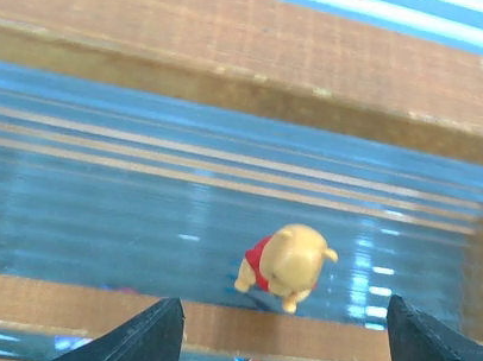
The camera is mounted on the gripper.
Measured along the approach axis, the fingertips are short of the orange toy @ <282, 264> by 2.3 cm.
